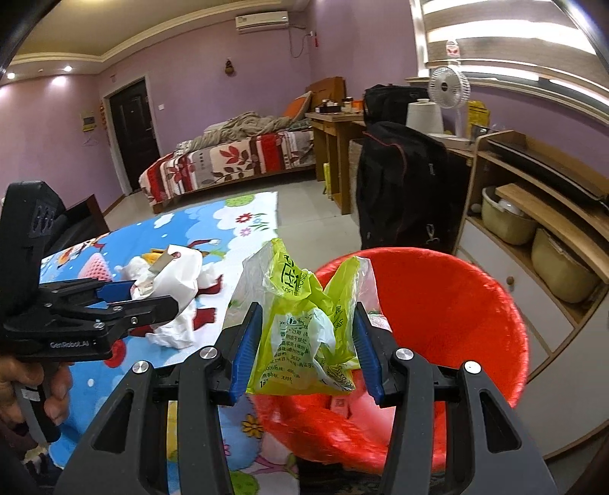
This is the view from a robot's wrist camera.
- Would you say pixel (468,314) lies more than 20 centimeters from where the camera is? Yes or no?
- Yes.
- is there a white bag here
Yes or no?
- Yes.
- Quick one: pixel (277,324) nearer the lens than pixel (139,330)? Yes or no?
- Yes.
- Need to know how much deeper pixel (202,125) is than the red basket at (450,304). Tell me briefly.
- Roughly 280.2 centimeters farther from the camera.
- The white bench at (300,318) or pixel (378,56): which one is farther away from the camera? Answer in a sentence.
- I can't spot any white bench.
